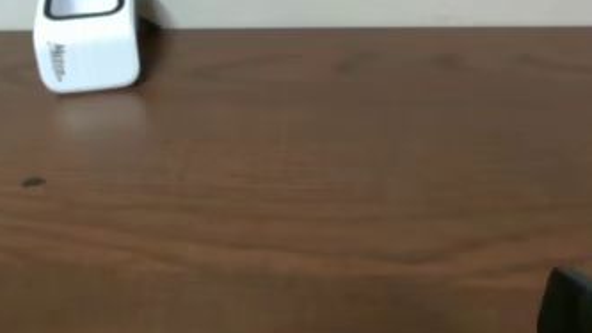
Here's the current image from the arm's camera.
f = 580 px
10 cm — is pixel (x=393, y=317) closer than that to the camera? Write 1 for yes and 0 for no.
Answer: 0
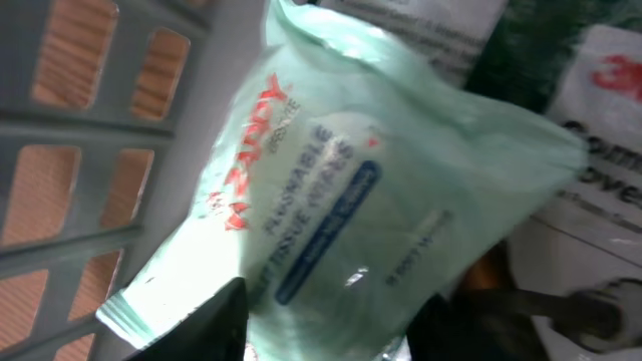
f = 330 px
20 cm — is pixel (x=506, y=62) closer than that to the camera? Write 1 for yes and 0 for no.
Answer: 1
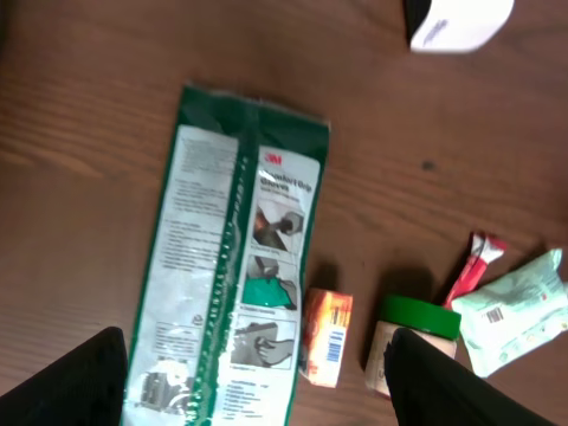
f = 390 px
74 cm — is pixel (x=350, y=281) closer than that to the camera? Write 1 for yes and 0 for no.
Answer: 1
